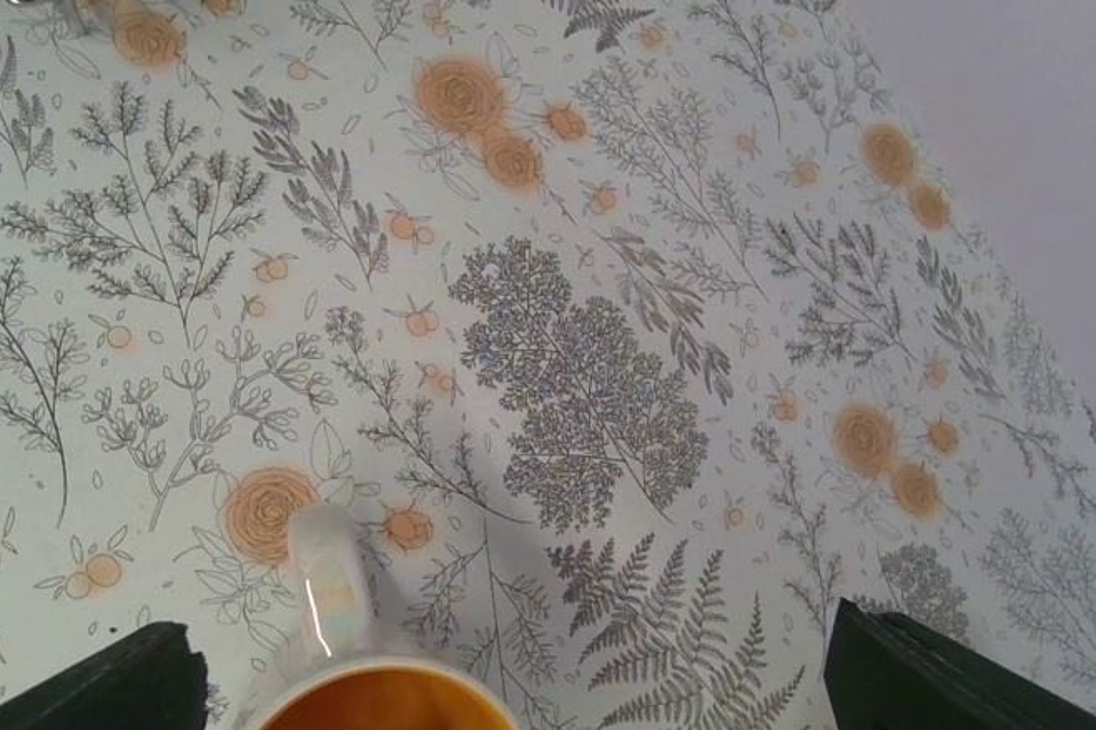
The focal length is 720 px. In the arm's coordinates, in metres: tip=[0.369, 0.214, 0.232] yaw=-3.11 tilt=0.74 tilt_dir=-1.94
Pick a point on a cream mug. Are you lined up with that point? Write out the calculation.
Cream mug: at (375, 724)
Where the gripper would land if lowered vertically: (364, 601)
Offset right in the image ≈ 0.006 m
Offset up in the image ≈ -0.047 m
Image right, in the arm's axes = (cos(yaw), sin(yaw)) = (cos(-3.11), sin(-3.11)) = (-1.000, -0.032)
Image up, in the arm's axes = (-sin(yaw), cos(yaw)) = (0.032, -1.000)
Move = offset right · image right + offset up · image up = 0.006 · (-1.000, -0.032) + (-0.047) · (0.032, -1.000) = (-0.008, 0.047) m
New position = tip + move = (0.369, 0.214) + (-0.008, 0.047) = (0.361, 0.261) m
Distance to move = √((-0.008)² + 0.047²) = 0.048 m
Lined up (within 0.02 m)? 0.048 ≥ 0.02, so no
